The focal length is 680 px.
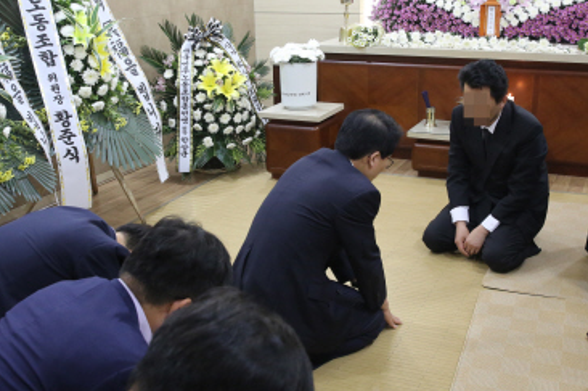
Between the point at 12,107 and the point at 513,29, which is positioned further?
the point at 513,29

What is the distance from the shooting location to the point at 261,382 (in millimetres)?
934

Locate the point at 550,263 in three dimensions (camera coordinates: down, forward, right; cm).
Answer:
(35, 352, 133)

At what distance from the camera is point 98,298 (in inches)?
60.0

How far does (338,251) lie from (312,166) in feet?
1.17

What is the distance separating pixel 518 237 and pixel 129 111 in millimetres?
2331

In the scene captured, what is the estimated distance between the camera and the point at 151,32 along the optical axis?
532cm

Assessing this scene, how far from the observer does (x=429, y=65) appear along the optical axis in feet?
16.5

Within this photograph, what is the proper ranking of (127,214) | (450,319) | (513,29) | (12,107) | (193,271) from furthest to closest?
1. (513,29)
2. (127,214)
3. (12,107)
4. (450,319)
5. (193,271)

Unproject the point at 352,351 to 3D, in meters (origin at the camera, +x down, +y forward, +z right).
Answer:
(0.63, 2.78, 0.24)

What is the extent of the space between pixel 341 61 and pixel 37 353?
4230 mm

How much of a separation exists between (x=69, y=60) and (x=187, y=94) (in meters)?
1.17

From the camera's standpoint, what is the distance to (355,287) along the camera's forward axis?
2.95m

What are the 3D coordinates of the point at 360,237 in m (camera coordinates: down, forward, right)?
(0.15, 2.45, 0.24)

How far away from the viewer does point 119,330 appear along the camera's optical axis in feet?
4.79

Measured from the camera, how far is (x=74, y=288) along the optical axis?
60.8 inches

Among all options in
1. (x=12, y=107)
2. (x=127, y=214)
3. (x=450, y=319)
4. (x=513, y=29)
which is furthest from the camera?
(x=513, y=29)

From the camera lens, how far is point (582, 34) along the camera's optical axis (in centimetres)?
488

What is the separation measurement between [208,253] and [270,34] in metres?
5.47

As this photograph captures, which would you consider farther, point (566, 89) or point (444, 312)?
point (566, 89)

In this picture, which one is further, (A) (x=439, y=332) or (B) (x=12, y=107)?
(B) (x=12, y=107)

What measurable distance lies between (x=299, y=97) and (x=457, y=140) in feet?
5.18

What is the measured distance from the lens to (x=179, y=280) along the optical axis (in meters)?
1.62
